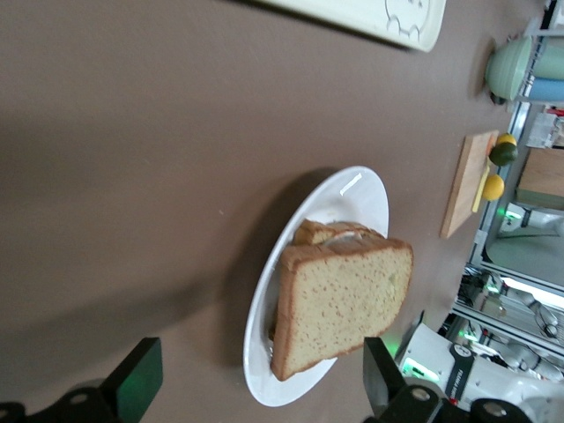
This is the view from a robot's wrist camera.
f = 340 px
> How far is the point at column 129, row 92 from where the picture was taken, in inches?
Its depth is about 6.1in.
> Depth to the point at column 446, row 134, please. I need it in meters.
Around 0.595m.
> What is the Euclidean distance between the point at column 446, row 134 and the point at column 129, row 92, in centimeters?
Somewhere around 57.2cm.
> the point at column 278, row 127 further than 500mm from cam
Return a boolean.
False
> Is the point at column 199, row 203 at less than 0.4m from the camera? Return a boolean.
True
